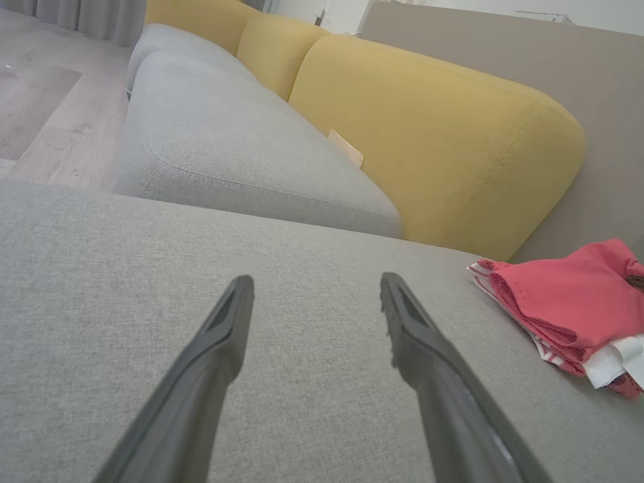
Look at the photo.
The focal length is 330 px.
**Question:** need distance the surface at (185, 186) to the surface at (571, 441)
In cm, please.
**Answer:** 52.7 cm

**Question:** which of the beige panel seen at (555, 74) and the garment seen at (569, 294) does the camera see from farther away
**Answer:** The beige panel

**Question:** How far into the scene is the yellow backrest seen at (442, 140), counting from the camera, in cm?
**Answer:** 75.5 cm

